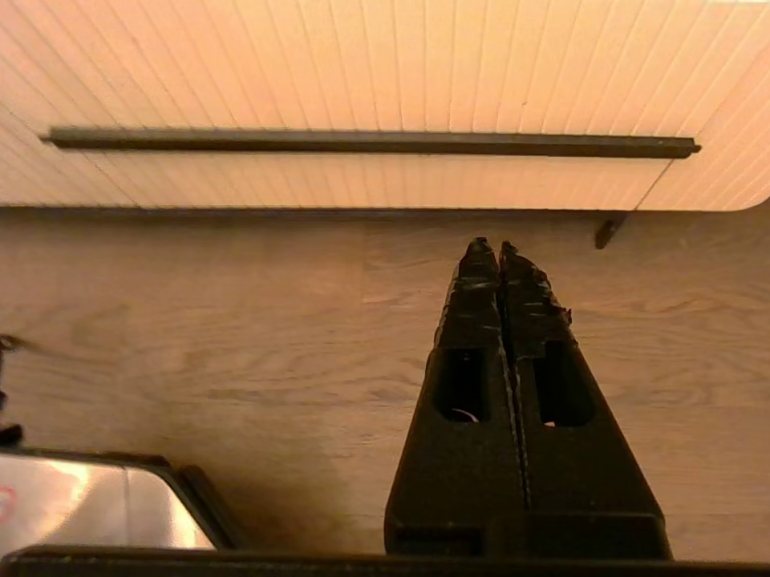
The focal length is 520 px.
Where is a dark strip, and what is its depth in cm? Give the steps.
Pixel: (79, 139)
Edges: (41, 138), (699, 147)
Size in the image = sqrt((699 - 41)^2 + (147 - 138)^2) = 658 px
Actual size ≈ 59.8 cm
Depth = focal length * actual size / size in the image = 520 * 59.8 / 658 = 47.3 cm
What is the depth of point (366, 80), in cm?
40.9
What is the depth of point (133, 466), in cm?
40.0
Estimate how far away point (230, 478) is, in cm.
62.4
